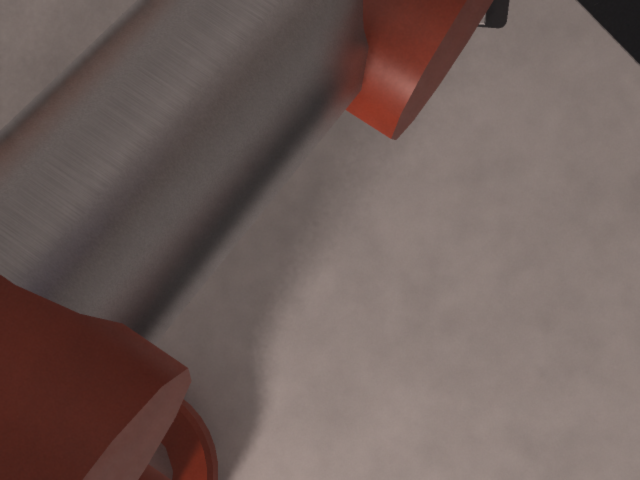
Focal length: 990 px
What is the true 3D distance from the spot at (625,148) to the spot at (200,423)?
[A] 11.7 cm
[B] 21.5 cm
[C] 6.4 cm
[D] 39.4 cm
D
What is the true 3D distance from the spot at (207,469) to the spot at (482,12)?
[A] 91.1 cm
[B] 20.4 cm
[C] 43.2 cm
C
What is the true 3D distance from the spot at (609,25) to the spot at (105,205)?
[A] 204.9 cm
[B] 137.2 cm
B
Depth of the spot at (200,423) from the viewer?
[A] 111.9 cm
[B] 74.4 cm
B
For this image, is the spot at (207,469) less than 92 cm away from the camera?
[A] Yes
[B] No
A
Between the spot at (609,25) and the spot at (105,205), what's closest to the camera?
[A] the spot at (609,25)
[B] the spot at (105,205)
B
